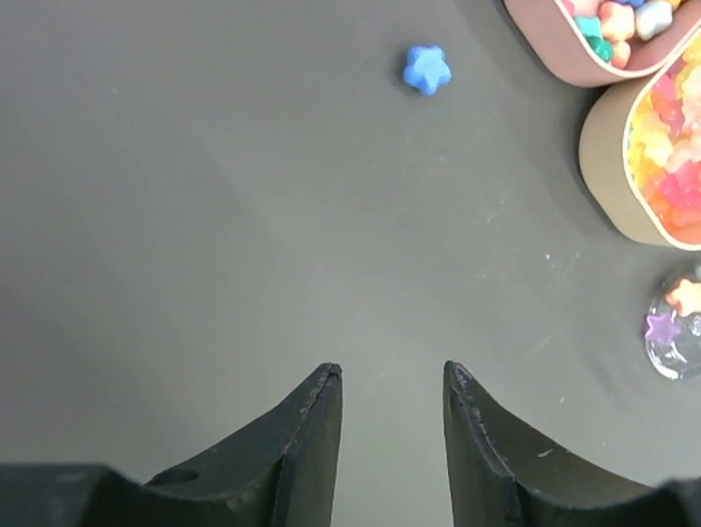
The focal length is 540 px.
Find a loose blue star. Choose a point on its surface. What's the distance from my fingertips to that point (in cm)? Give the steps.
Where the fingertips would meet: at (391, 377), depth: about 14.9 cm
Loose blue star: at (426, 68), depth: about 26.0 cm
Ahead = object depth - fingertip depth = 26.0 - 14.9 = 11.1 cm
Right of the fingertips: about 1.8 cm
Down from the fingertips: about -13.6 cm
Straight-line distance = sqrt(ahead^2 + right^2 + down^2) = sqrt(11.1^2 + 1.8^2 + (-13.6)^2) = 17.6 cm
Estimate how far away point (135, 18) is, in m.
0.23
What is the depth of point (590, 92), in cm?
30.8
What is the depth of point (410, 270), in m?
0.29
